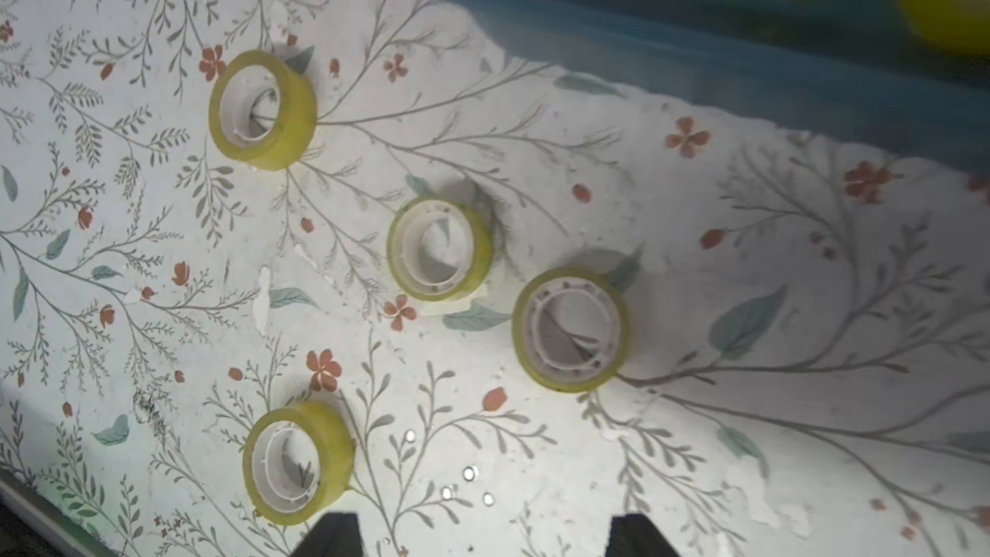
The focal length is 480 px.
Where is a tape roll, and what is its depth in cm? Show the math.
Location: (280, 110)
Edge pixels: (212, 93), (314, 129)
Apparent size = √((314 − 212)² + (129 − 93)²) = 108 px
Real size ≈ 5.2 cm
Depth = focal length × real size / apparent size = 480 × 5.2 / 108 = 23.1 cm
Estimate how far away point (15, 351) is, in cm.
29.0
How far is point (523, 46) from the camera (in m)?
0.186
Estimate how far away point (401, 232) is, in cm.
19.8
